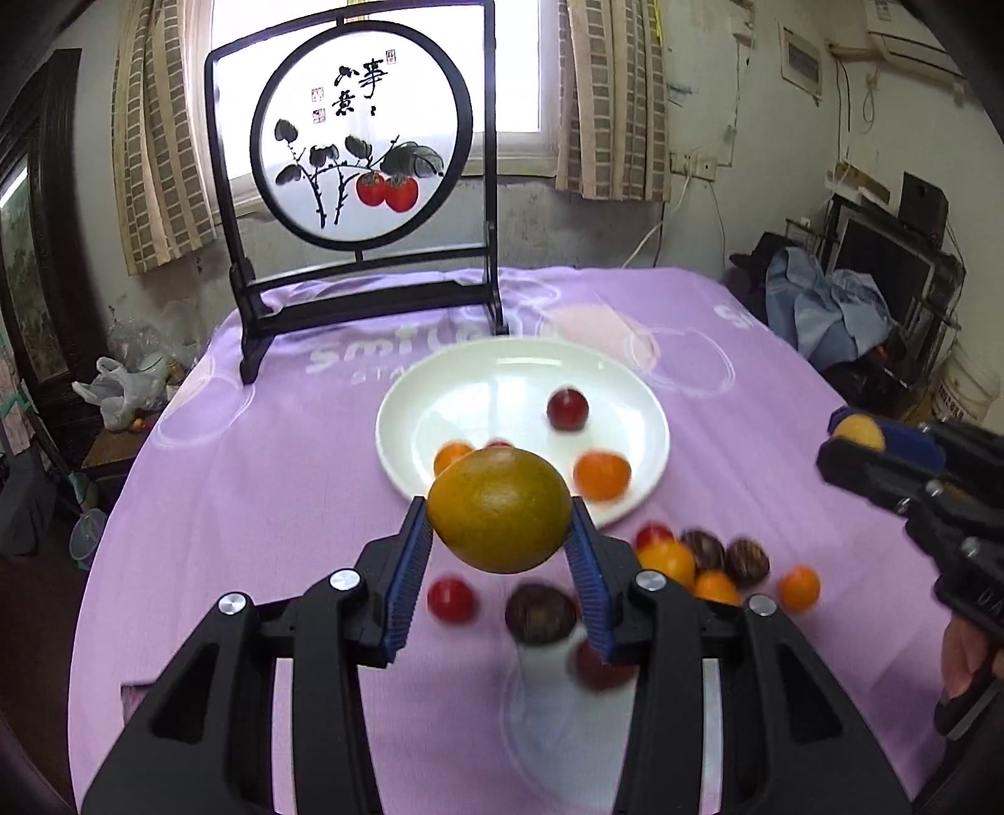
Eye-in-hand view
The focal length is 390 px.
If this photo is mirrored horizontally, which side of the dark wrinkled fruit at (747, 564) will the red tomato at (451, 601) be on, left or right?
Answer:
Right
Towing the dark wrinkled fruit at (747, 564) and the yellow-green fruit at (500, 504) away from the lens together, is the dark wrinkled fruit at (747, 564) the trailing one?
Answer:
No
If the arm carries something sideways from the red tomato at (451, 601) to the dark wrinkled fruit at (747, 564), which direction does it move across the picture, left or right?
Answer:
Right
